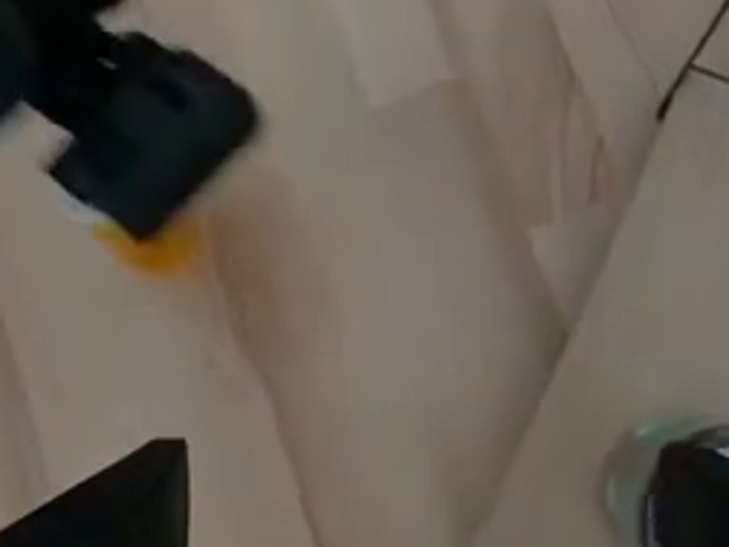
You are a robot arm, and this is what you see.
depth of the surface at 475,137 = 437 millimetres.
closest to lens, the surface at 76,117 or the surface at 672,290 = The surface at 76,117.
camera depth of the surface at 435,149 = 439 millimetres.
